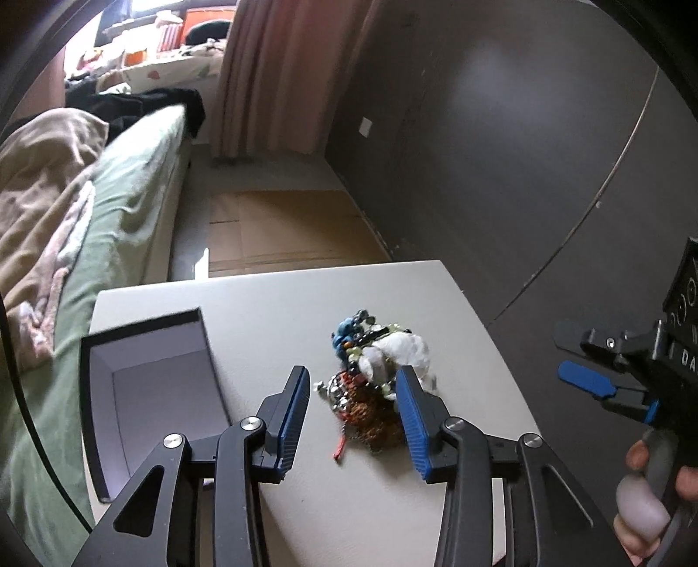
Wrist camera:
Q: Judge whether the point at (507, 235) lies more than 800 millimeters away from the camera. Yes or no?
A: No
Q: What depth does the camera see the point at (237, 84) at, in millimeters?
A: 871 millimeters
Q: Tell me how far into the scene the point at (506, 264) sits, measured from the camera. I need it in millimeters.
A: 595 millimeters
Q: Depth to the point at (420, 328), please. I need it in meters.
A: 0.279 meters
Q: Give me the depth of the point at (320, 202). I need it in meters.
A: 1.175 meters
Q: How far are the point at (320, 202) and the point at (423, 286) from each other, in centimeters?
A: 99.0 centimeters
